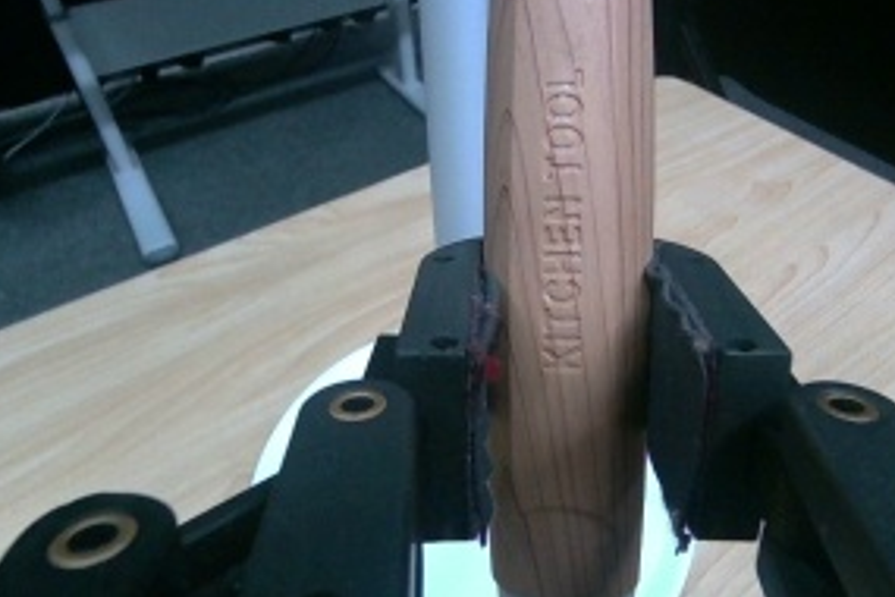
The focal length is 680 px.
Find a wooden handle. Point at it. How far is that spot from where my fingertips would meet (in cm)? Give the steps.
Where the fingertips would meet: pixel (560, 289), depth ≈ 11.2 cm
Wooden handle: pixel (563, 259), depth ≈ 9.2 cm
Ahead = object depth - fingertip depth = 9.2 - 11.2 = -2.0 cm
Right of the fingertips ≈ -0.1 cm
Down from the fingertips ≈ -0.4 cm
Distance = √(ahead² + right² + down²) = √((-2.0)² + (-0.1)² + (-0.4)²) = 2.0 cm
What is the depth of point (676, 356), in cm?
8.4
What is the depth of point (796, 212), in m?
0.495
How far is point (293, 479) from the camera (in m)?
0.061
